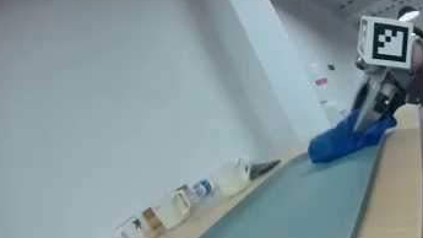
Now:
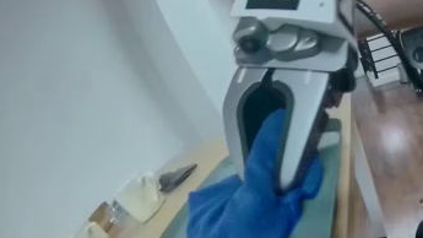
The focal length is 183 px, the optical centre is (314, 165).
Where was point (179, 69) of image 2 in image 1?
[261, 87]
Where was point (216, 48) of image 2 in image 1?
[293, 72]
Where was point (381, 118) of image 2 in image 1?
out of view
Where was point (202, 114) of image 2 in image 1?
[278, 128]
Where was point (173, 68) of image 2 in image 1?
[256, 86]
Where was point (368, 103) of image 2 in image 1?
out of view
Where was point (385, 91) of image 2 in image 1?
out of view
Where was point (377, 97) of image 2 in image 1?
out of view
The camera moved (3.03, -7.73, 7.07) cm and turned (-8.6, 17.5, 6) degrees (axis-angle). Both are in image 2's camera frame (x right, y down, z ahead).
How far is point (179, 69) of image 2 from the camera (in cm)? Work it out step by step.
In image 1: (261, 87)
Lens distortion: too large to triangulate
Depth ≈ 83.1 cm
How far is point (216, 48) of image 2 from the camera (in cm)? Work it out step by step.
In image 1: (293, 72)
Lens distortion: too large to triangulate
Depth ≈ 100.6 cm
